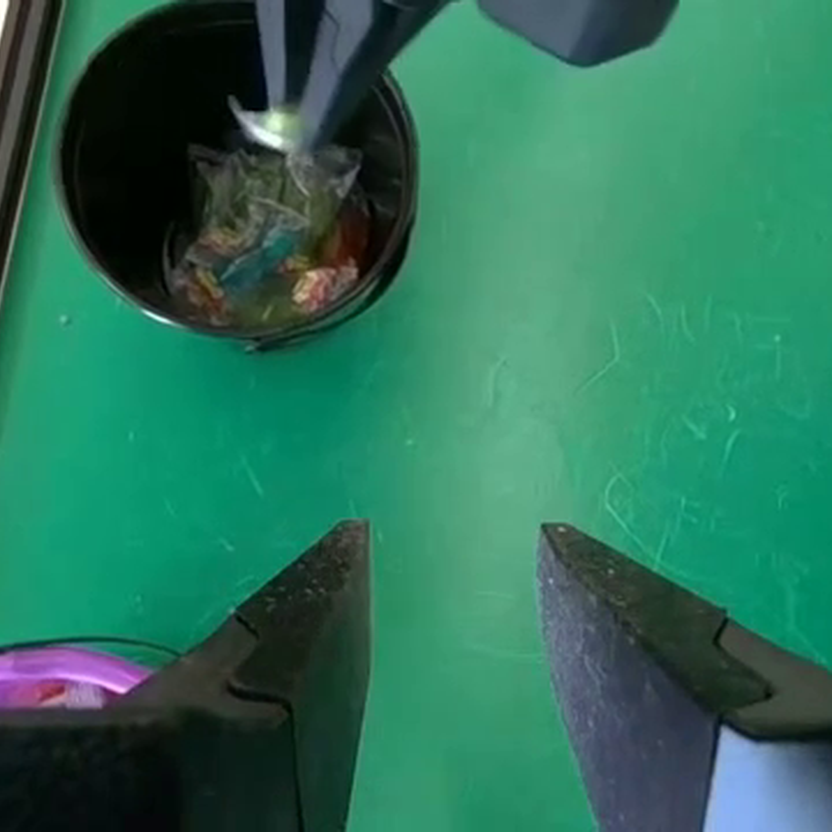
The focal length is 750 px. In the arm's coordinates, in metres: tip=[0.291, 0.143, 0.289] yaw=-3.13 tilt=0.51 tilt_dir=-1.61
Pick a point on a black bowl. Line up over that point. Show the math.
Black bowl: pixel (165, 72)
Going straight down, the gripper lands at: (395, 550)
Offset right in the image: about -0.107 m
Offset up in the image: about 0.210 m
Image right, in the arm's axes = (cos(yaw), sin(yaw)) = (cos(-3.13), sin(-3.13)) = (-1.000, -0.012)
Image up, in the arm's axes = (-sin(yaw), cos(yaw)) = (0.012, -1.000)
Move = offset right * image right + offset up * image up = -0.107 * (-1.000, -0.012) + 0.210 * (0.012, -1.000) = (0.110, -0.209) m
New position = tip + move = (0.291, 0.143) + (0.110, -0.209) = (0.401, -0.066) m
Length of the move = sqrt(0.110^2 + (-0.209)^2) = 0.236 m
Already lined up (within 0.02 m)? 0.236 >= 0.02, so no
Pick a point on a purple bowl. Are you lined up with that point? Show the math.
Purple bowl: pixel (42, 678)
Going straight down, the gripper lands at: (395, 550)
Offset right in the image: about -0.125 m
Offset up in the image: about -0.043 m
Image right, in the arm's axes = (cos(yaw), sin(yaw)) = (cos(-3.13), sin(-3.13)) = (-1.000, -0.012)
Image up, in the arm's axes = (-sin(yaw), cos(yaw)) = (0.012, -1.000)
Move = offset right * image right + offset up * image up = -0.125 * (-1.000, -0.012) + (-0.043) * (0.012, -1.000) = (0.124, 0.044) m
New position = tip + move = (0.291, 0.143) + (0.124, 0.044) = (0.415, 0.187) m
Length of the move = sqrt(0.124^2 + 0.044^2) = 0.132 m
Lined up (within 0.02 m)? 0.132 >= 0.02, so no
